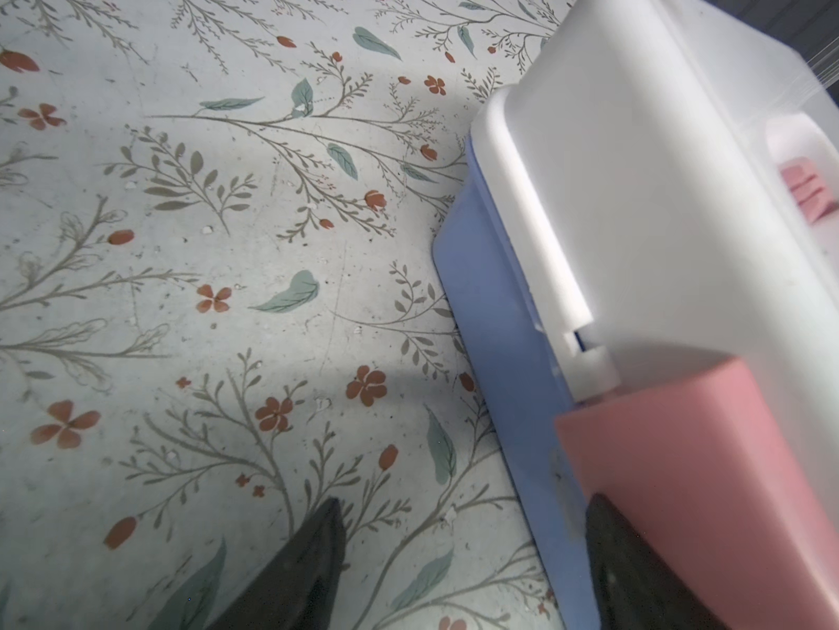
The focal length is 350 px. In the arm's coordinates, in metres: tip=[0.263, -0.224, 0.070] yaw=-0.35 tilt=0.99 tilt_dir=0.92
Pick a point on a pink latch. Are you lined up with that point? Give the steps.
Pink latch: at (696, 463)
Where the gripper would land if lowered straight down: (400, 515)
Error right in the image ≈ 0.031 m
Error up in the image ≈ 0.009 m
Image right, in the arm's axes = (cos(yaw), sin(yaw)) = (cos(-0.35), sin(-0.35)) = (0.939, -0.343)
Image up, in the arm's axes = (-sin(yaw), cos(yaw)) = (0.343, 0.939)
Move = error right × image right + error up × image up = 0.031 × (0.939, -0.343) + 0.009 × (0.343, 0.939) = (0.032, -0.002) m
New position = tip + move = (0.263, -0.224) + (0.032, -0.002) = (0.295, -0.226) m
Distance to move = √(0.032² + (-0.002)²) = 0.032 m
Lined up (within 0.02 m)? 0.032 ≥ 0.02, so no
